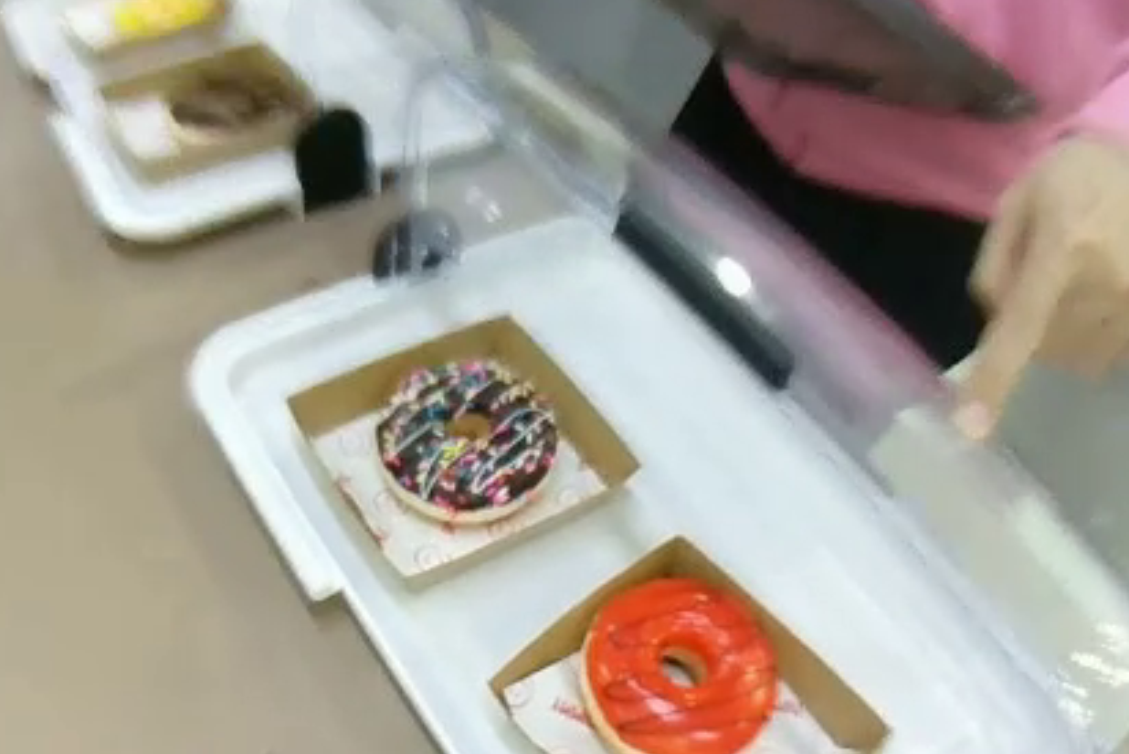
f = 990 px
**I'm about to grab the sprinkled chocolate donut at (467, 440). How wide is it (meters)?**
0.090 meters

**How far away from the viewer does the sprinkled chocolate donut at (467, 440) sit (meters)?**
0.499 meters

